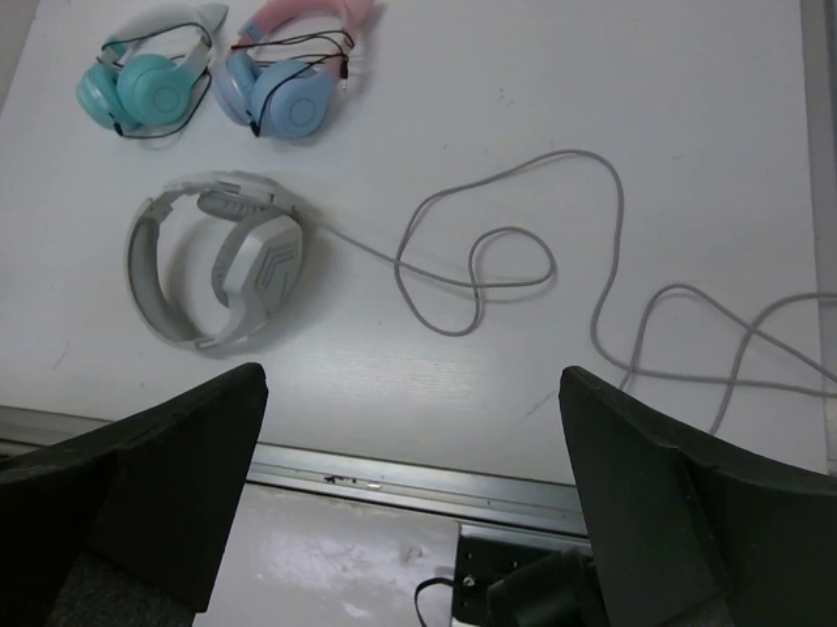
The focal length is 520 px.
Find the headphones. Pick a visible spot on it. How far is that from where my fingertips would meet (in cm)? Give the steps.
Where the fingertips would meet: at (409, 375), depth: about 14.9 cm
Headphones: at (256, 264), depth: about 49.6 cm
Forward = object depth - fingertip depth = 49.6 - 14.9 = 34.7 cm
Right of the fingertips: about -16.2 cm
Down from the fingertips: about -6.3 cm
Straight-line distance = sqrt(forward^2 + right^2 + down^2) = sqrt(34.7^2 + (-16.2)^2 + (-6.3)^2) = 38.8 cm
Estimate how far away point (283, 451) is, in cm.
53.8
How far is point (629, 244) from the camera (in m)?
0.49
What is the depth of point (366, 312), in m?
0.55
